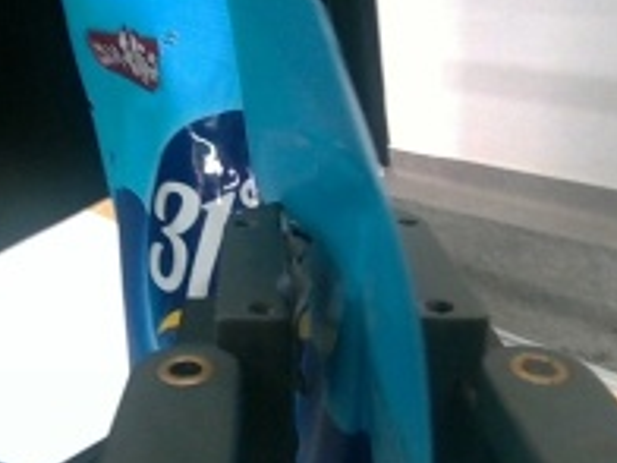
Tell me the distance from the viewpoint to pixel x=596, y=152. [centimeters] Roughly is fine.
165 cm.

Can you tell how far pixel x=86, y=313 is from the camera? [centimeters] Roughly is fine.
49 cm.

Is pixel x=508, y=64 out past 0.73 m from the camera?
Yes.

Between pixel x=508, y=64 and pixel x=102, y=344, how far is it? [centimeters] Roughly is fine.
145 cm.

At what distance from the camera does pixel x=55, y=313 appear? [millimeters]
499 mm.

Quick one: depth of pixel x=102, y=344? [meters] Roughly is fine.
0.46 m.

